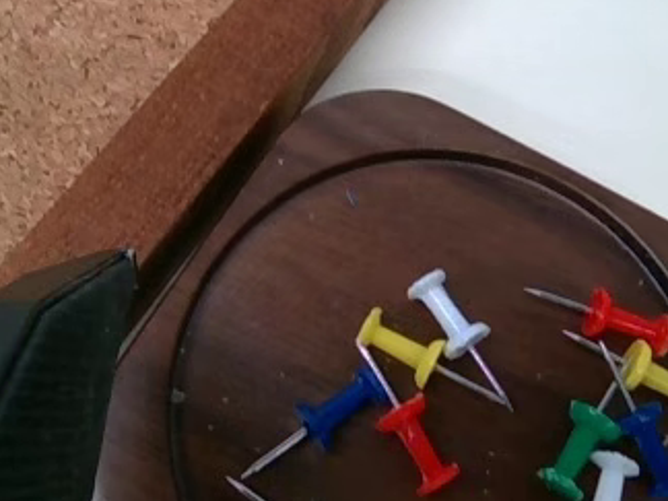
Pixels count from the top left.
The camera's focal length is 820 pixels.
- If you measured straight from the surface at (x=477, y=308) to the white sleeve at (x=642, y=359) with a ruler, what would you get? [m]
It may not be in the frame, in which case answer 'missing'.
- missing
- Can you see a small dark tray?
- yes
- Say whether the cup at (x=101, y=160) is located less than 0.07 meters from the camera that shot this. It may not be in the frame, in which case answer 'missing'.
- missing
